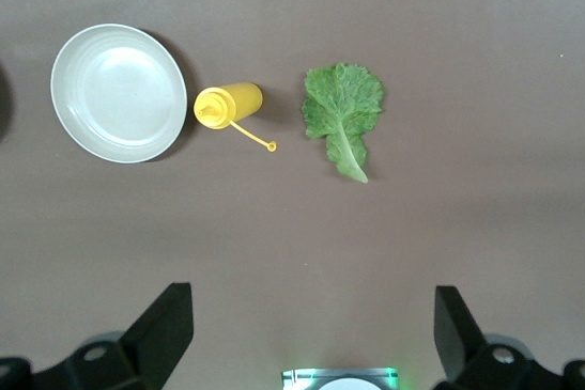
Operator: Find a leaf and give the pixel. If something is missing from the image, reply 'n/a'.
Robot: 342,107
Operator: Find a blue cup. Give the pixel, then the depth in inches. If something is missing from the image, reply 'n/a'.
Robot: n/a
